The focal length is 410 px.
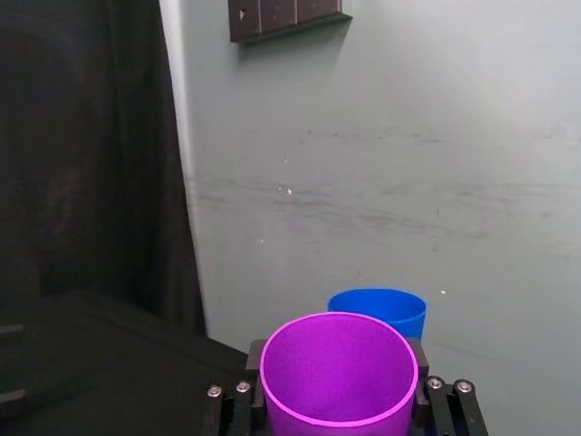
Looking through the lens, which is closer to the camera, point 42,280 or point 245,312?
point 42,280

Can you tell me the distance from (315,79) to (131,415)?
0.590 metres

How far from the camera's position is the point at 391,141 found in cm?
65.9

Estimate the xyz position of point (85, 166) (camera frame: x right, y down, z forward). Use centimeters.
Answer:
(-40.5, -10.2, 82.3)

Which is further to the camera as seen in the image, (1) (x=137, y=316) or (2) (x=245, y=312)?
(2) (x=245, y=312)

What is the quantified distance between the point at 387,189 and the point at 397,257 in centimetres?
11.6

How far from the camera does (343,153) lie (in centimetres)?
72.5

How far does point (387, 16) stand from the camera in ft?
2.064

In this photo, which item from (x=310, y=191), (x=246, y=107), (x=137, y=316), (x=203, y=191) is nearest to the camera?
(x=137, y=316)

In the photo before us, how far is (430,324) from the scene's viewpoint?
2.185 feet

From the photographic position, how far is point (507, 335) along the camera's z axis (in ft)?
1.919

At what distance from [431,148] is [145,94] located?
24.19 inches

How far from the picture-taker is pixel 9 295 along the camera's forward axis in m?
0.762

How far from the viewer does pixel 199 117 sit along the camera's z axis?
0.974 metres

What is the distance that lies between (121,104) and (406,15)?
583mm

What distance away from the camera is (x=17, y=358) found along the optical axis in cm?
56.7

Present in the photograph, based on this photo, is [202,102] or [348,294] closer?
[348,294]

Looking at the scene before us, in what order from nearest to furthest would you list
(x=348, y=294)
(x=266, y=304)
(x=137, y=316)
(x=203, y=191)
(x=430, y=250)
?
(x=348, y=294)
(x=430, y=250)
(x=137, y=316)
(x=266, y=304)
(x=203, y=191)

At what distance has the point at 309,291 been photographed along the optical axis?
83.4 centimetres

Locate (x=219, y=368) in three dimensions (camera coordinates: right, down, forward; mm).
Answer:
(-90, 193, 524)

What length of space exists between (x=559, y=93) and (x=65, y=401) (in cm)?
69.2

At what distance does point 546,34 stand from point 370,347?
1.712 feet

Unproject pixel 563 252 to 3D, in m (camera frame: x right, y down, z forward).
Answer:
(0.357, 0.046, 0.519)
